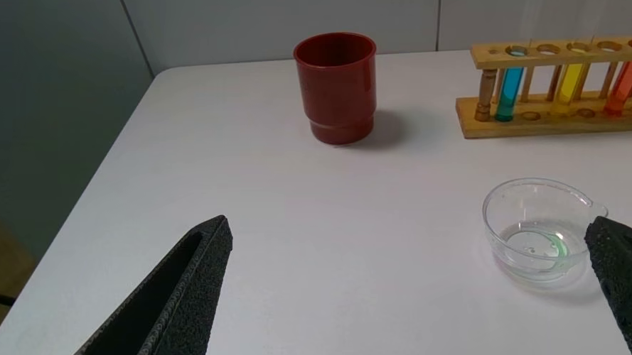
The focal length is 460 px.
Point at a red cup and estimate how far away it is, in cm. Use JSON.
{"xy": [336, 71], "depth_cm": 42.7}
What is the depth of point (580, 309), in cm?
33.5
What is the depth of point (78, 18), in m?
0.605
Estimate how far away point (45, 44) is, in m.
0.632
